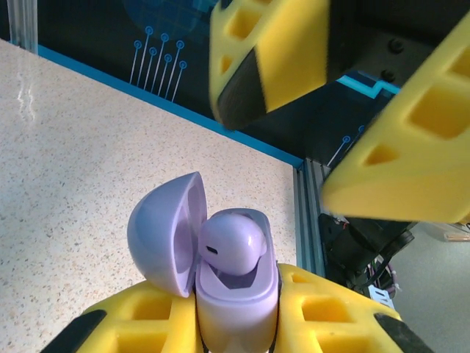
Given a 27 mm finger opening, is the lilac earbud too wide?
A: No
B: Yes
Answer: A
In the camera image, is the lilac charging case at pixel 237,305 up or down from the lilac earbud?
A: down
B: up
Answer: A
